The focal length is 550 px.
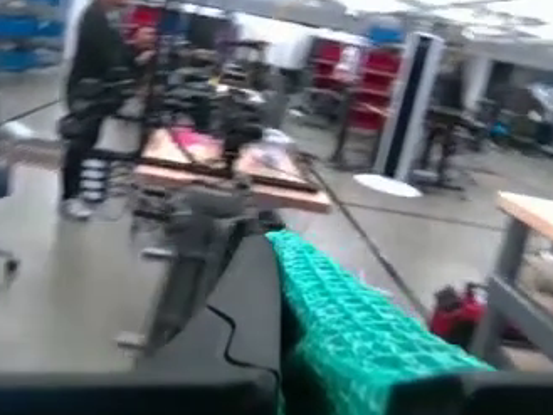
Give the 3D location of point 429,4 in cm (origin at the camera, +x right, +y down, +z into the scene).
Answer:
(137.7, -185.5, 498.3)

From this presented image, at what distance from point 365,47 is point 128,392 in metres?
5.379

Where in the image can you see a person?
[93, 86]

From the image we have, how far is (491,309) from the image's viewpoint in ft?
7.196

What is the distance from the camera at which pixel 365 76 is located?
5197 millimetres

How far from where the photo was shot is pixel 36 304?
2.649 meters

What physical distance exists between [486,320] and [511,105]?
3.451 meters

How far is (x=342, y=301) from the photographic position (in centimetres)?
7.7

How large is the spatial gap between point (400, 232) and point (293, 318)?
4925 mm

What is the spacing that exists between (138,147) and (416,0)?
3.599 meters

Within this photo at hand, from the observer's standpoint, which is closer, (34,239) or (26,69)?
(34,239)

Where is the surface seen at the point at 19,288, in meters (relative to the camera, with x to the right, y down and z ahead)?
(-1.371, 0.432, 2.766)

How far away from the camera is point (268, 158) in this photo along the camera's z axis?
2716 millimetres

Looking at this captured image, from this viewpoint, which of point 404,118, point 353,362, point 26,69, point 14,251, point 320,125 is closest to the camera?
point 353,362

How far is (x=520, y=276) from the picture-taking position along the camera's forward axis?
2159 mm

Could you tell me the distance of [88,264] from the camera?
3.212 metres

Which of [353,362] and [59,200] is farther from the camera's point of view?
[59,200]

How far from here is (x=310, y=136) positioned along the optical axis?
17.495ft
